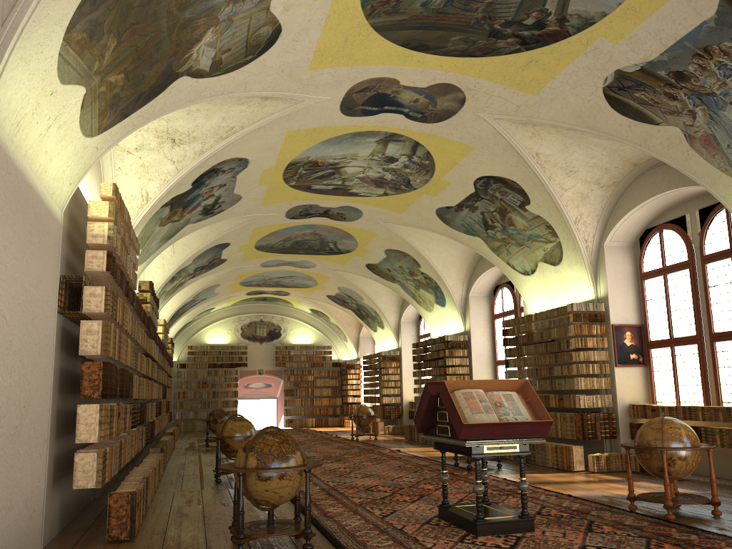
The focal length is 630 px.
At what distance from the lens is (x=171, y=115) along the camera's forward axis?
37.1ft

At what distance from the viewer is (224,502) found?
11.1 meters

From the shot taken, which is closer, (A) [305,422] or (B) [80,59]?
(B) [80,59]

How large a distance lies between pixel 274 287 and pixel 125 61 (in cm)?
2631

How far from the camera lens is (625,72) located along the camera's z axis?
1038 cm

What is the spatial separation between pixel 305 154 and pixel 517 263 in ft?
22.8

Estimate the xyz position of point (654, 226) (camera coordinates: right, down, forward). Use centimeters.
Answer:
(678, -143, 1490)

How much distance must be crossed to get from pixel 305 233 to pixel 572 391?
10.7 metres

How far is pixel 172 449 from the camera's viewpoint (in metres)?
22.9

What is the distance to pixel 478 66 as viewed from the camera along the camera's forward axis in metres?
11.1

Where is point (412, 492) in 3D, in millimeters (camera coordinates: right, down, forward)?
(852, 3743, 11534)

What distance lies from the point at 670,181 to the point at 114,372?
36.9ft

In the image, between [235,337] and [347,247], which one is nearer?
[347,247]

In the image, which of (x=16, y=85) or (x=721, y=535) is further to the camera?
(x=721, y=535)

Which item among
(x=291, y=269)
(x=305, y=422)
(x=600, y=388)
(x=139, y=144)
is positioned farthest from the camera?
(x=305, y=422)

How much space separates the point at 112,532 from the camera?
8.08 metres

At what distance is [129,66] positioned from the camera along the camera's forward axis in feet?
24.5

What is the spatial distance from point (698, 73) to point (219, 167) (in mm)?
9071

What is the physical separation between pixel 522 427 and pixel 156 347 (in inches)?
529

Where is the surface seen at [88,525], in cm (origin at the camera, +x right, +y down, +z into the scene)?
(-408, 350, 933)

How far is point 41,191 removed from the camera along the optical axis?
7.03 meters

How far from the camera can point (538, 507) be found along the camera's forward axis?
9864mm

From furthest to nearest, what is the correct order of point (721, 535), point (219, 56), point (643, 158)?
point (643, 158) → point (219, 56) → point (721, 535)
